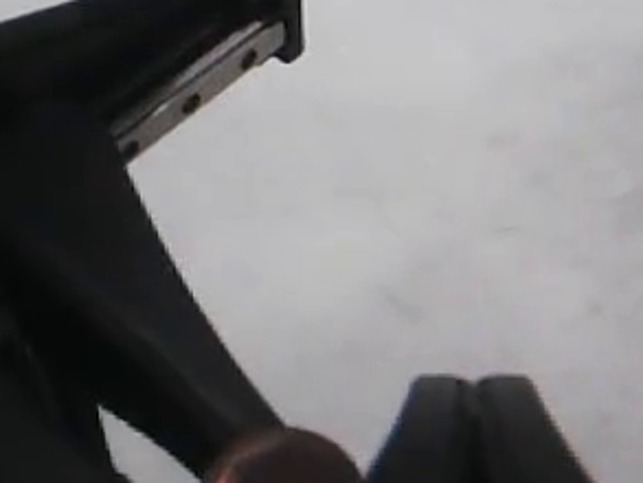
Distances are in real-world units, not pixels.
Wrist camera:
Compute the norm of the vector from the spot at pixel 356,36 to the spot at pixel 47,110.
12.0 inches
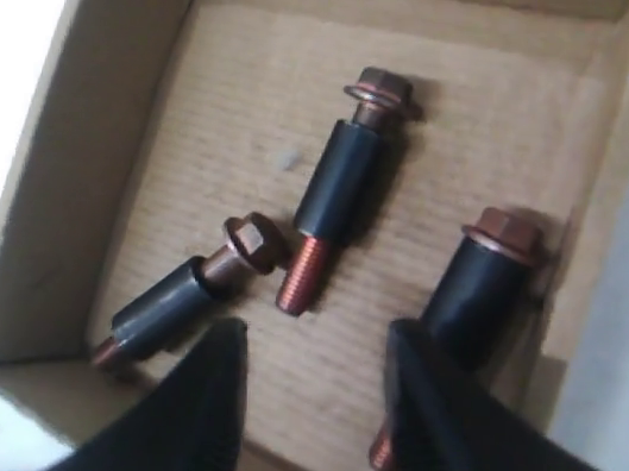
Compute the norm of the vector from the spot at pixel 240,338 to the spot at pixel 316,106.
3.8 inches
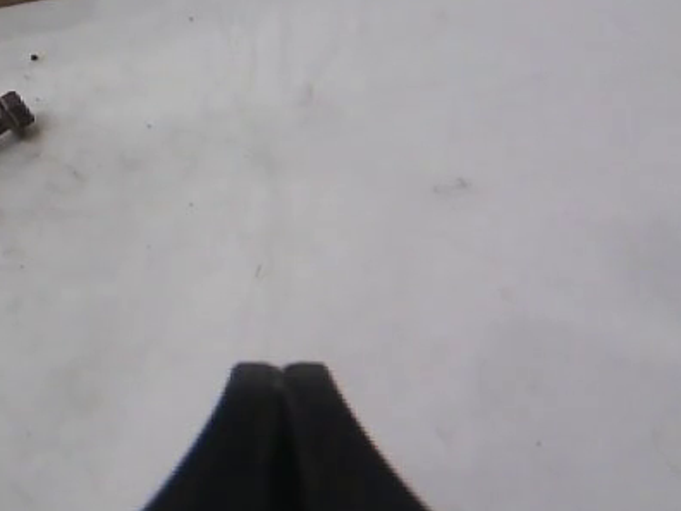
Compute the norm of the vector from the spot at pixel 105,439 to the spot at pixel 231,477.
6.6 inches
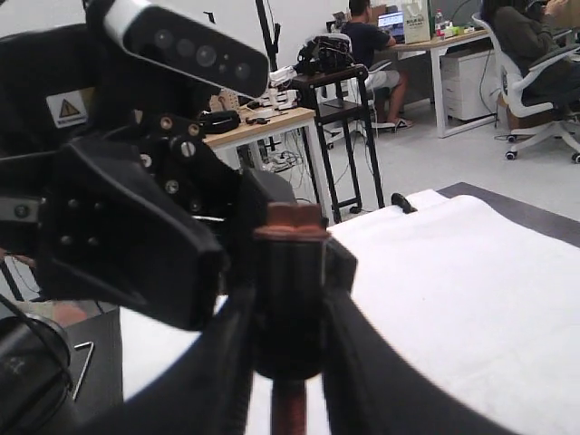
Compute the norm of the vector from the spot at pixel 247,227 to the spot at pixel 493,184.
101.6 inches
